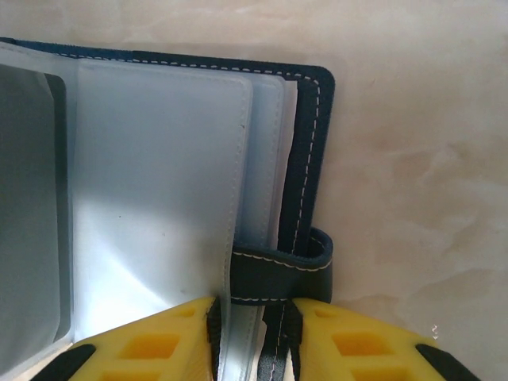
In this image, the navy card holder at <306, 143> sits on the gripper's right.
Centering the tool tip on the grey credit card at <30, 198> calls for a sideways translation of seven centimetres left.
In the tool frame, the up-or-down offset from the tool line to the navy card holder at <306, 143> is five centimetres up.
